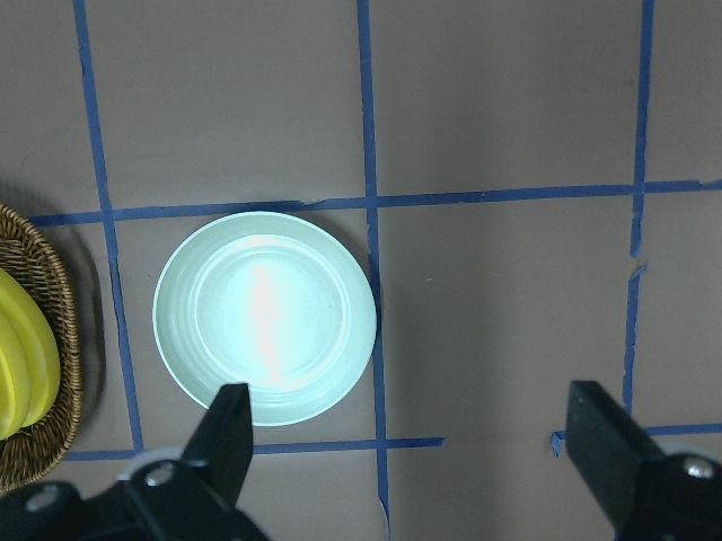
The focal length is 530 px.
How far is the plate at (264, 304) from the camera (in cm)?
46.8
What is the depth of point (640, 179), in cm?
47.1
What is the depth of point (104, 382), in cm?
50.5
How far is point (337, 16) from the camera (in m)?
0.445
